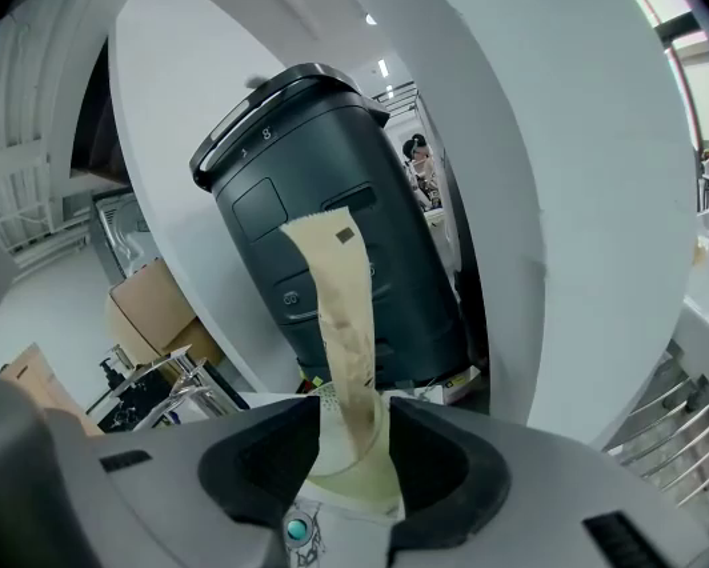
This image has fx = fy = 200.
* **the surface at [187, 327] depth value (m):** 0.583
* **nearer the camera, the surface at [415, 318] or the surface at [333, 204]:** surface at [333, 204]
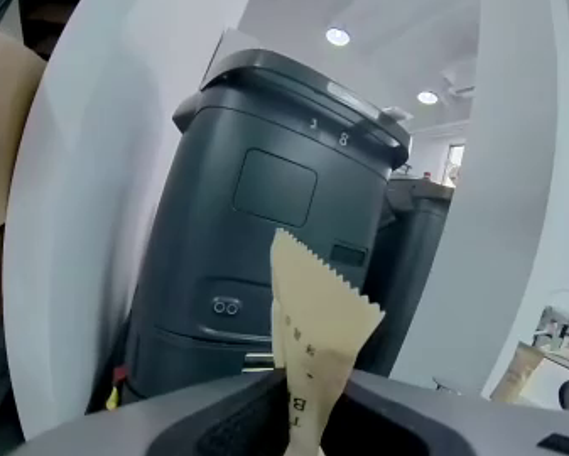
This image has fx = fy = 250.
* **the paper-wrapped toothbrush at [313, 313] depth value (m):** 0.089
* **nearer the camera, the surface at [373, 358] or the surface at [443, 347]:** surface at [443, 347]
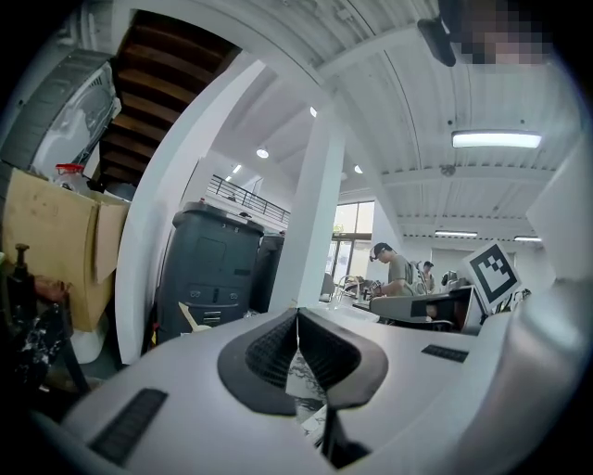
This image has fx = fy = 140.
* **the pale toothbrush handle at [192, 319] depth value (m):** 0.315
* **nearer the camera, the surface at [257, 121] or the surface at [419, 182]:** surface at [419, 182]
